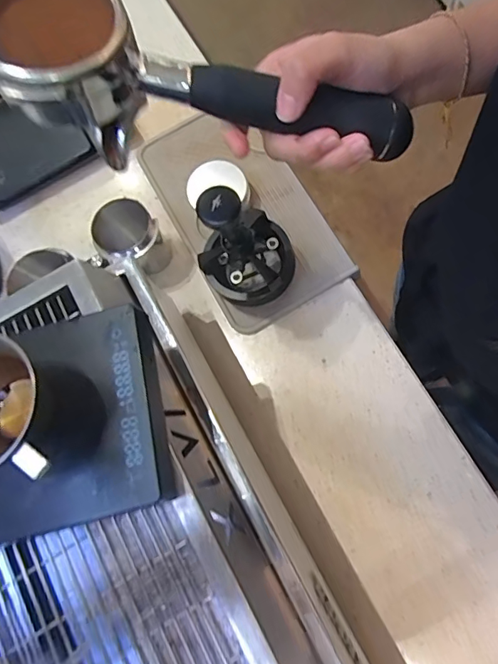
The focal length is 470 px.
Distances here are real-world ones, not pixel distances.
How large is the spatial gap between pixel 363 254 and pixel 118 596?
3.553 feet

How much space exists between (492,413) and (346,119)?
0.919 ft

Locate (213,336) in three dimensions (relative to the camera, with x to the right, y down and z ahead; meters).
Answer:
(-0.030, 0.005, 0.493)

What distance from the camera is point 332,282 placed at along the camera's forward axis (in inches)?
18.82

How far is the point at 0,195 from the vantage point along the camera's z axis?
0.559 meters

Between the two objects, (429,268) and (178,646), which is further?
(429,268)

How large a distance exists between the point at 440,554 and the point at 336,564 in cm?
9.3

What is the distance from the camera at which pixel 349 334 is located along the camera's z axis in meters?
0.466

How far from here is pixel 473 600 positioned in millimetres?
380

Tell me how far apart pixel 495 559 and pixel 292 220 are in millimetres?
380

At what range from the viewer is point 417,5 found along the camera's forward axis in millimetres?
1586

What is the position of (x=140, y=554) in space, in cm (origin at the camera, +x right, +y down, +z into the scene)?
(-6.1, 13.4, 30.0)

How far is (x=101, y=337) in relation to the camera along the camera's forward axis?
31.7 centimetres

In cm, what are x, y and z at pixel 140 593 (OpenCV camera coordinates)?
(-6.0, 15.5, 29.5)

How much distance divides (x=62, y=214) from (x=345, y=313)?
33.0 centimetres

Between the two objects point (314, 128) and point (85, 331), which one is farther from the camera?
point (85, 331)

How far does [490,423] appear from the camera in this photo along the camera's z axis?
409 mm

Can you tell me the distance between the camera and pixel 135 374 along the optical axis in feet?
1.006

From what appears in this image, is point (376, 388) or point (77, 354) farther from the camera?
point (376, 388)

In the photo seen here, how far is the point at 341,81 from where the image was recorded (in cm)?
25.0

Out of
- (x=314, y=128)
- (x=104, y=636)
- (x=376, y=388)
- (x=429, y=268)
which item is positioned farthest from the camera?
(x=376, y=388)

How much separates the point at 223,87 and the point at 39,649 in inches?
13.28

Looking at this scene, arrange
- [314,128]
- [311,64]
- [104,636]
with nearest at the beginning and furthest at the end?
[311,64], [314,128], [104,636]
